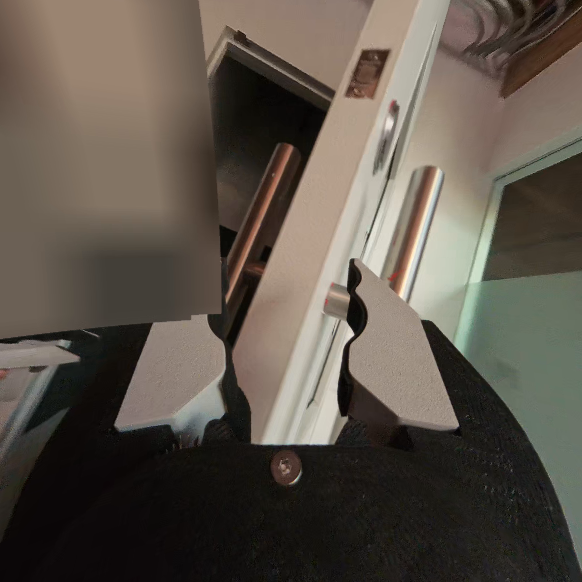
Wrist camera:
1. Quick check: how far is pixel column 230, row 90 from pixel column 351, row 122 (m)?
~1.381 m.
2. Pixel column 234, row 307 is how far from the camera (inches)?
~10.4 in.
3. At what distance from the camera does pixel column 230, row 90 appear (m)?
~1.267 m.
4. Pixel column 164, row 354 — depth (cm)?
~7.9 cm.
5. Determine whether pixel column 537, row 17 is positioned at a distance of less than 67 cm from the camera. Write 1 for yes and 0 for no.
0
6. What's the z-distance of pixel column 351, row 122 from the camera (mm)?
~225 mm.
